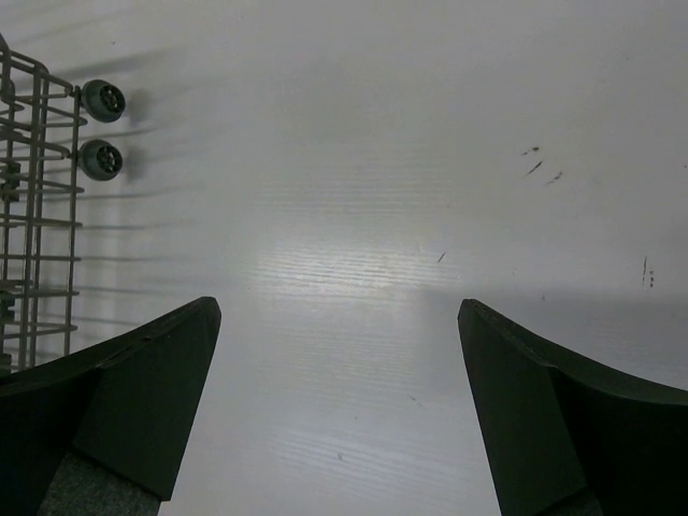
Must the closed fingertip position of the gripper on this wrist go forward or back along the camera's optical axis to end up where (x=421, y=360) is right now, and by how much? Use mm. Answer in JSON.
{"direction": "forward", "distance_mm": 134}

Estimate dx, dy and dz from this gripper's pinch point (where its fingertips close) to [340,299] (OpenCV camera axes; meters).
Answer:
(-0.004, 0.013, 0.157)

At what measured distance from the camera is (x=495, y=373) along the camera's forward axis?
113 mm

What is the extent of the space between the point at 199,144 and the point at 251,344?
0.575 feet

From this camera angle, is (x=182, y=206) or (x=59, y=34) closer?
(x=182, y=206)

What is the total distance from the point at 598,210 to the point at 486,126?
0.281 feet

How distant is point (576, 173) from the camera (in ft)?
0.829

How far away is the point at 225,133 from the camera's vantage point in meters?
0.350

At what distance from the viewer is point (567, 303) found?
252 millimetres

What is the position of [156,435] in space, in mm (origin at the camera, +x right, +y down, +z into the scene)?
(-49, 45, 104)

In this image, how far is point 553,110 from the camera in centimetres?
25.9

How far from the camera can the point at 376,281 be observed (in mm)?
297

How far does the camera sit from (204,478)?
1.129ft

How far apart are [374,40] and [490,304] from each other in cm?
20.4

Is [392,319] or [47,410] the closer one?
[47,410]

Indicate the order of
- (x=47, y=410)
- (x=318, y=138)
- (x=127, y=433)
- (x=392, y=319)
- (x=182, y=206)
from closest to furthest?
(x=47, y=410) < (x=127, y=433) < (x=392, y=319) < (x=318, y=138) < (x=182, y=206)

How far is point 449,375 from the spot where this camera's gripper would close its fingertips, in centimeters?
15.6

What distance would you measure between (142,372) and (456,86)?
26.0 centimetres

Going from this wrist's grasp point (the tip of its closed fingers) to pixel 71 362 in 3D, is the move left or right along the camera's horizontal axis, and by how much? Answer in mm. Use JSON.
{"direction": "left", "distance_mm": 53}

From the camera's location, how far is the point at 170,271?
367mm

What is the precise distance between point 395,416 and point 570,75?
0.807ft

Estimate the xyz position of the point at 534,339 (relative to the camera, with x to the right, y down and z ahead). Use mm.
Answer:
(45, 21, 103)

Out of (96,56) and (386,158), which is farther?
(96,56)

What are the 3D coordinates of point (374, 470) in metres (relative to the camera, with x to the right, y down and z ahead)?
(0.015, 0.150, 0.292)

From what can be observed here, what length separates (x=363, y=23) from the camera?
12.14 inches

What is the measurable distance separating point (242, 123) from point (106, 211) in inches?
6.56

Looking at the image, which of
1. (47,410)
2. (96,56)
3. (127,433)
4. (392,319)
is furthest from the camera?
(96,56)
